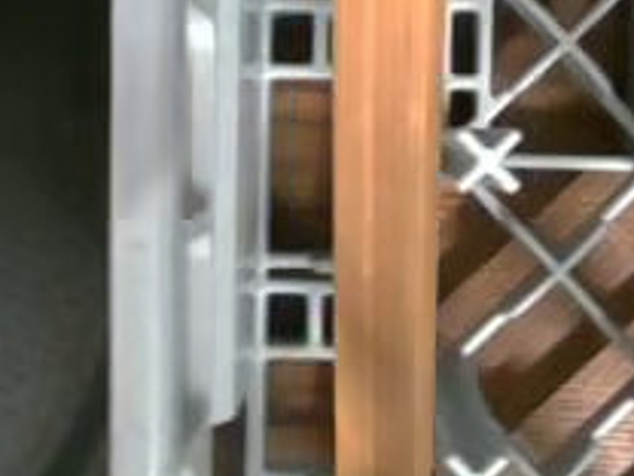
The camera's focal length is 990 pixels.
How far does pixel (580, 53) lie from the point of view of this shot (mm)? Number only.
224

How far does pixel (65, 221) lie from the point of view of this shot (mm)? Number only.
256

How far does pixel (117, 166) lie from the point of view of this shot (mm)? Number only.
158

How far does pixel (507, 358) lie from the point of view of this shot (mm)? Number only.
251

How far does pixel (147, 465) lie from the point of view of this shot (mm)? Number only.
163

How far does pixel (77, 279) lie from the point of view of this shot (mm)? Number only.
258

